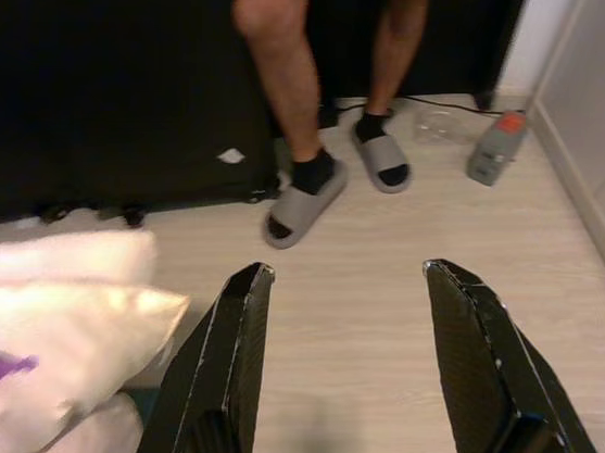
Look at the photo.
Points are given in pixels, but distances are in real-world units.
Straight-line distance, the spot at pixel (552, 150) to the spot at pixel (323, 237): 642 mm.
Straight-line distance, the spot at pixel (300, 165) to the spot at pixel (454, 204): 396 mm.
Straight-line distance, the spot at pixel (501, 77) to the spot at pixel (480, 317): 1310 mm.
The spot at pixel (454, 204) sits 1097 mm from the camera.
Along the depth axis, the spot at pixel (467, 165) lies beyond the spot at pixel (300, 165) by 182 mm.
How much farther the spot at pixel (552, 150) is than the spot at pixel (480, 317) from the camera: 1069 mm.
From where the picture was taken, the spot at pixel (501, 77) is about 1214 mm away.
